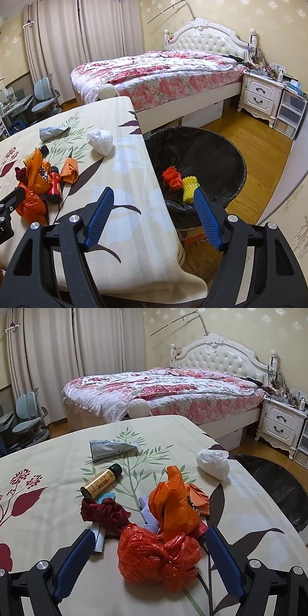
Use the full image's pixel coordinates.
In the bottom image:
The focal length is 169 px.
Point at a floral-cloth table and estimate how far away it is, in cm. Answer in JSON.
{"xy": [24, 521], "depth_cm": 20.1}
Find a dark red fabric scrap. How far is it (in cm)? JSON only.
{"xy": [103, 513], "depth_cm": 17.4}
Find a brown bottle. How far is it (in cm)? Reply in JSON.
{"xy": [102, 481], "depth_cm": 23.1}
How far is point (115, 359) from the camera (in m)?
2.370
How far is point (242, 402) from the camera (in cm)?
114.0
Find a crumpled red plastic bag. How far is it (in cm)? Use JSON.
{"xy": [158, 557], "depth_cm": 12.7}
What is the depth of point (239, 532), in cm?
17.8
